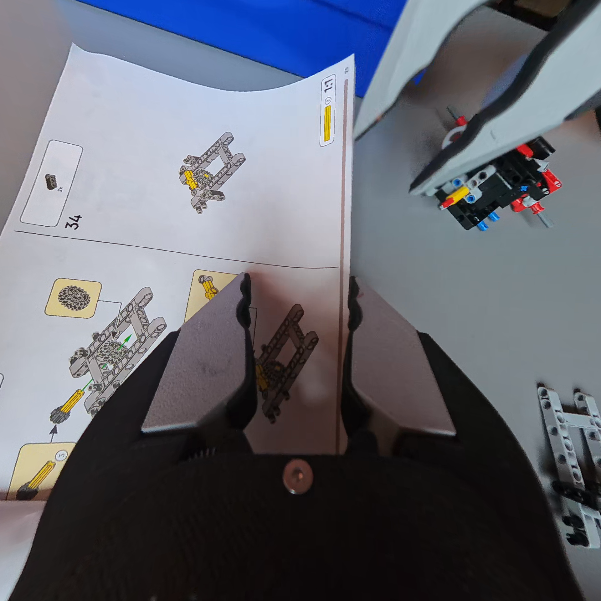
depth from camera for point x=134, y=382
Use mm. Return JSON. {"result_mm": 73}
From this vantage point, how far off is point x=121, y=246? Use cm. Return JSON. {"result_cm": 14.6}
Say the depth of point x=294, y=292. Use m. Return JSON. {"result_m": 0.160}
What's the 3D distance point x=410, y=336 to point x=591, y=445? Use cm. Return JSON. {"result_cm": 20.0}
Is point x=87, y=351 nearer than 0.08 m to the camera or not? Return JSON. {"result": false}
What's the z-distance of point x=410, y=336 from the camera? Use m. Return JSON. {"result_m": 0.090}
